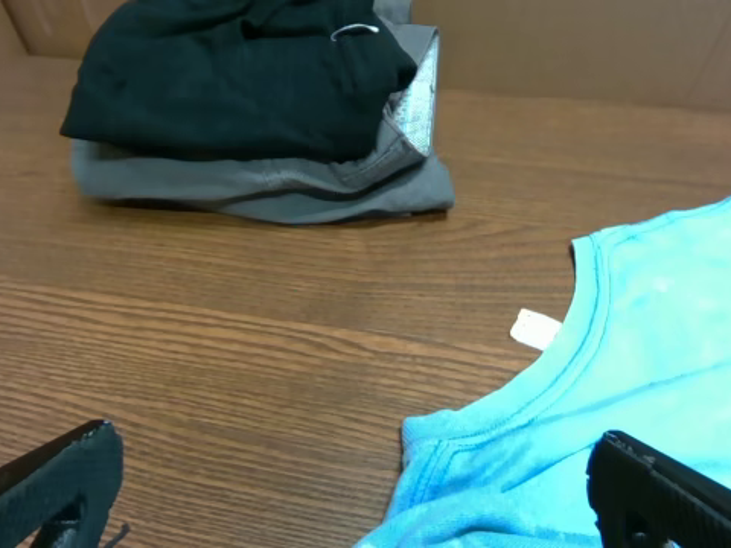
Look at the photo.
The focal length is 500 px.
- If a marble started at the small white tag near (x=535, y=328) and rolled straight toward the left edge of the photo, would it cross the photo's centre line?
- yes
- Reading the photo right to left like a line of Arabic text, do you come to the fabric near (x=217, y=78) after or before the photo's centre?
- after
- To measure how far the small white tag near (x=535, y=328) is from the gripper, holding the tape's zero end at the gripper, which way would the tape run as seen from the camera, right or left?
- right
